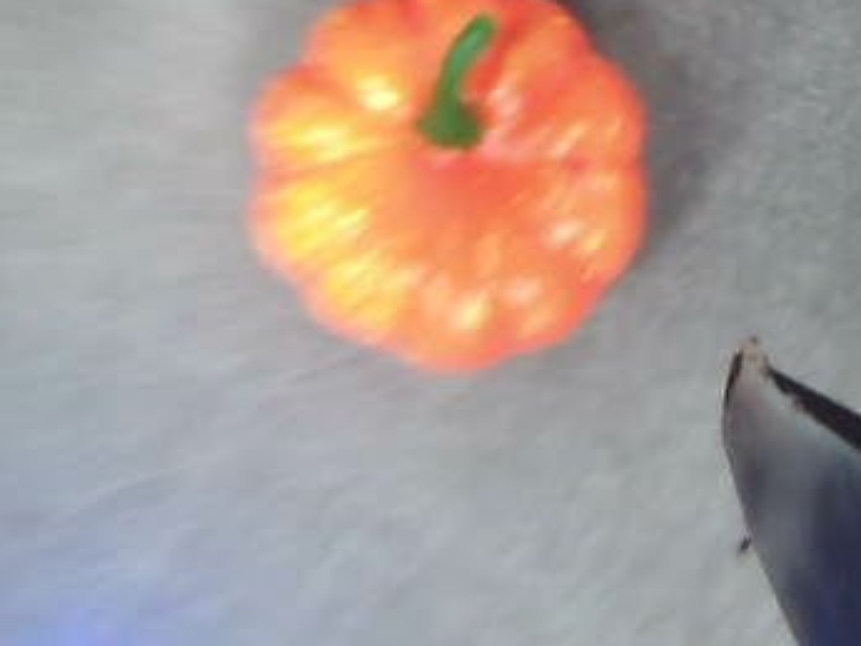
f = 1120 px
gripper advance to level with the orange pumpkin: 8.7 cm
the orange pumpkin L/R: Right
